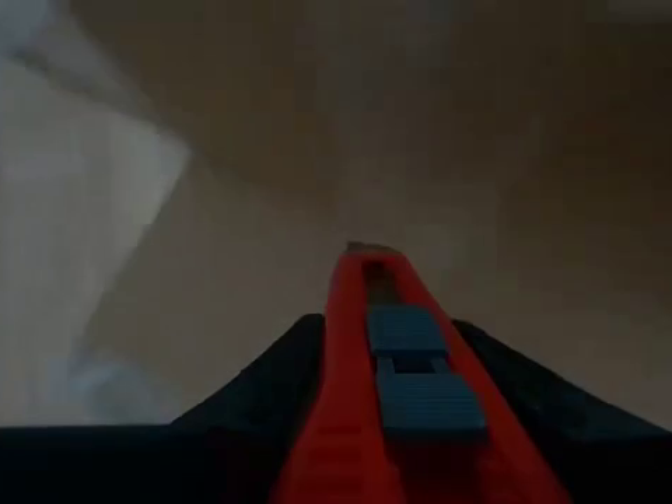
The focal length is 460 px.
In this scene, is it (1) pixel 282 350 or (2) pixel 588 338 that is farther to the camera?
(2) pixel 588 338

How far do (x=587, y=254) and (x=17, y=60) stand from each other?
388mm

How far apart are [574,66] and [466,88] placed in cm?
8.7

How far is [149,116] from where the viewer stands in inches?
11.29

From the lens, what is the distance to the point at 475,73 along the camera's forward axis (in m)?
0.32

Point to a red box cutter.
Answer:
(395, 378)

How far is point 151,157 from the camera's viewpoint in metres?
0.28

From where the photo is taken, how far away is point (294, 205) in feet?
0.92

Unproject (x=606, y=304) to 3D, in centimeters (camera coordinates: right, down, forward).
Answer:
(17.5, 3.4, 28.8)

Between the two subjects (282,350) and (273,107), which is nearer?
(282,350)

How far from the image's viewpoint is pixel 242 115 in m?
0.29

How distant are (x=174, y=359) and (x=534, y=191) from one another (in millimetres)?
249

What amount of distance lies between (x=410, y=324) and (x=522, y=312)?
0.22 metres

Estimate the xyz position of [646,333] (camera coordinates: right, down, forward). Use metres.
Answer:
(0.200, 0.053, 0.286)

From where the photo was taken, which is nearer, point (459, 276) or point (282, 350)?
point (282, 350)

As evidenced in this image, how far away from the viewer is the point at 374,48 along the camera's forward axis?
314mm

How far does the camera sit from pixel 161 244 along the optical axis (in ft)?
0.88

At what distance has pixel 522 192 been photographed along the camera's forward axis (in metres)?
0.30
